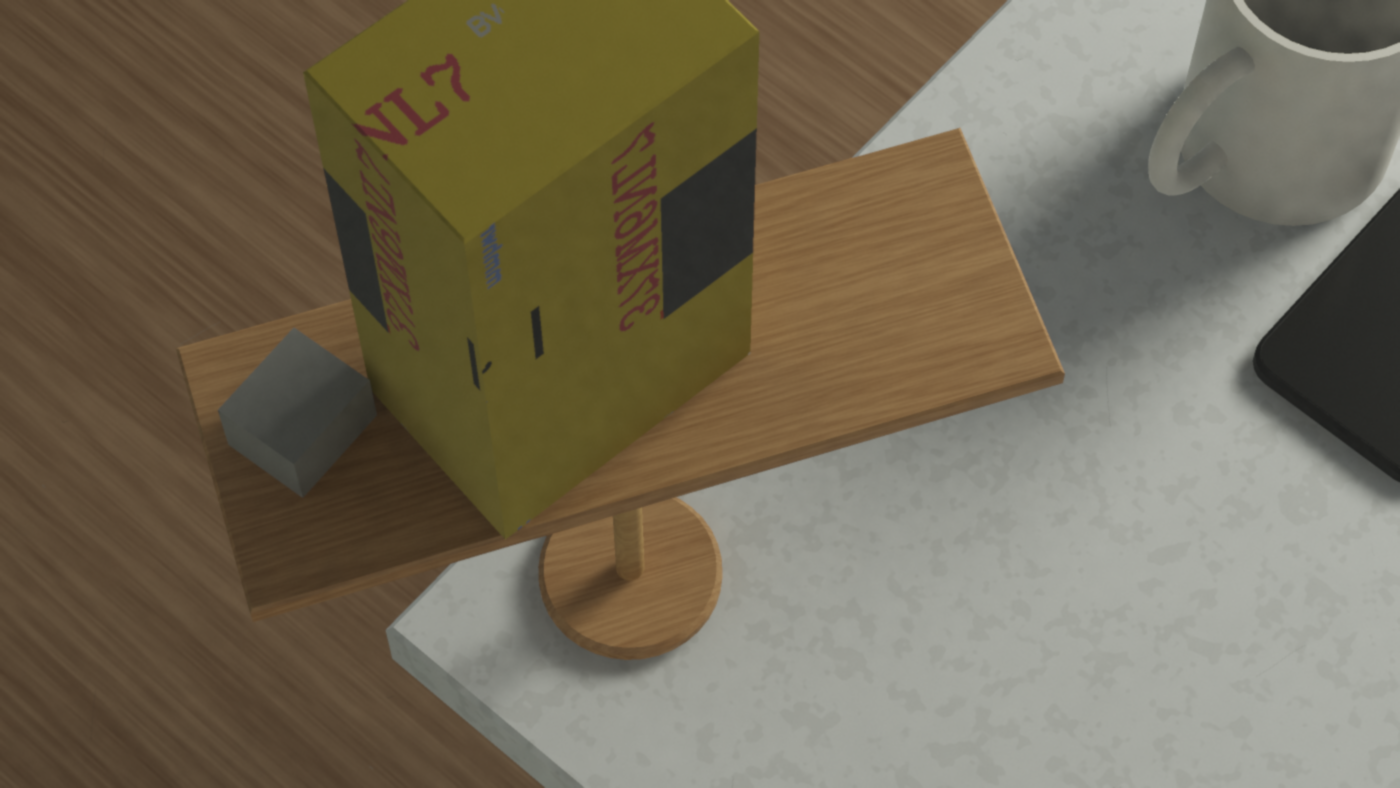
> Is point (283, 327) in front of the box @ (542, 225), as seen from the camera? Reply YES or NO.
NO.
> At what distance from the camera does the mug @ (1285, 108) appear, in mm? Answer in a sentence.
The range from the camera to the mug @ (1285, 108) is 1063 millimeters.
> camera to the block @ (298, 412) distance pls
Give it in mm. Answer in a sentence.
From the look of it, the block @ (298, 412) is 890 millimeters from the camera.
